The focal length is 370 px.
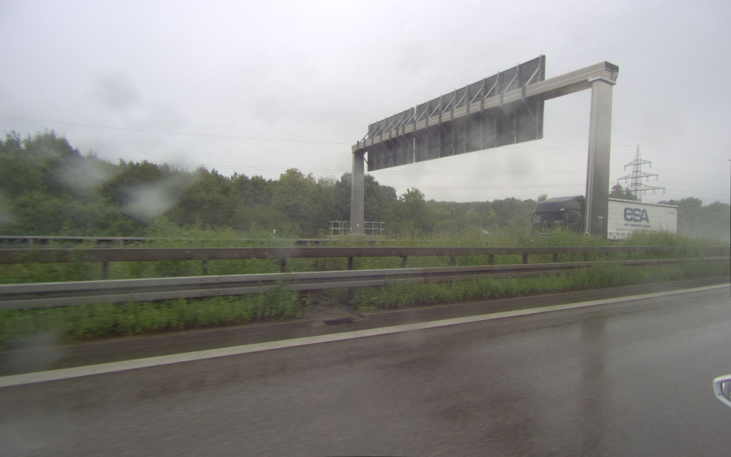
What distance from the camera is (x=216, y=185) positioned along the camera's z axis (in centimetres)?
5812

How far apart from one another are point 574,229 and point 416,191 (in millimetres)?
47153

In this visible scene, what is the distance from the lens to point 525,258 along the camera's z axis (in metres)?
10.8

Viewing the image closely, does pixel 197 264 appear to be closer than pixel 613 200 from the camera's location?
Yes

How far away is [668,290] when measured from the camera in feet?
34.2

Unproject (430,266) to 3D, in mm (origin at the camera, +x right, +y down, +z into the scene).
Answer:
(1331, 715, 7974)

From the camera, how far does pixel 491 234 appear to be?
10.2 metres

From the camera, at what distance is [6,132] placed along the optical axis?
46384 mm

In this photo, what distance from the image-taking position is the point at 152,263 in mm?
6216

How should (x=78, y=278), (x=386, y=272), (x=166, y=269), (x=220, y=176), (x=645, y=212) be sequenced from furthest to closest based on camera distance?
(x=220, y=176), (x=645, y=212), (x=386, y=272), (x=166, y=269), (x=78, y=278)

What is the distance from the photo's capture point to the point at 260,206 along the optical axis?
49.4m

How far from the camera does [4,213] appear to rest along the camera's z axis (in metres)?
21.8

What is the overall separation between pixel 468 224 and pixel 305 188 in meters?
43.9

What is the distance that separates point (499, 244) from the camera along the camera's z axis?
1113cm

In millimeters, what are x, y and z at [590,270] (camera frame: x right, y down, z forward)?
(6234, 1058, 10500)

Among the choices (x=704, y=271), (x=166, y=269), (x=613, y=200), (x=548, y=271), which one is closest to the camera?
(x=166, y=269)

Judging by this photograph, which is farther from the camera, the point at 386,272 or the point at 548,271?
the point at 548,271

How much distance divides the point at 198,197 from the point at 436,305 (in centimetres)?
4416

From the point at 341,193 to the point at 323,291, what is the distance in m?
40.7

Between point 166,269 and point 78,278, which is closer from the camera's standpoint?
point 78,278

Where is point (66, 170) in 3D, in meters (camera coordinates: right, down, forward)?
(-26.20, -5.04, 32.49)

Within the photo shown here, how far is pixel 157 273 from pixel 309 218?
44.5m

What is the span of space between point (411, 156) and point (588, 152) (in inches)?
516
